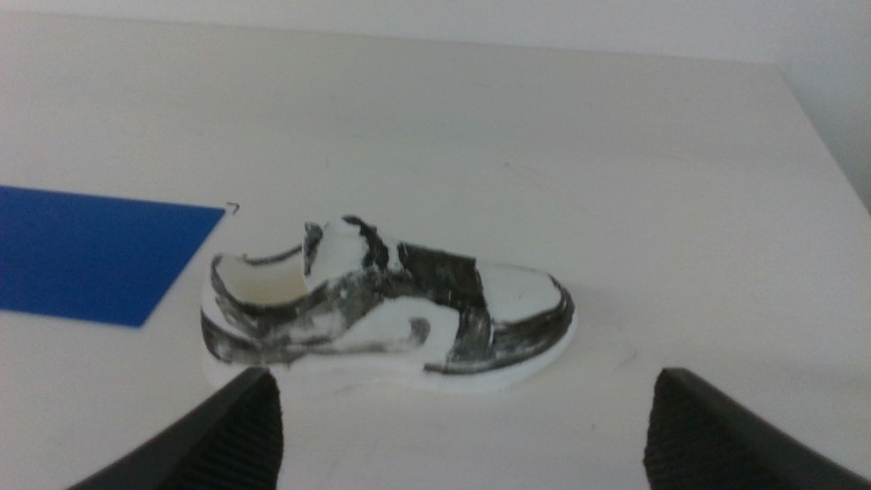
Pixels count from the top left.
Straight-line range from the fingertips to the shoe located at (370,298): 15.4 centimetres.
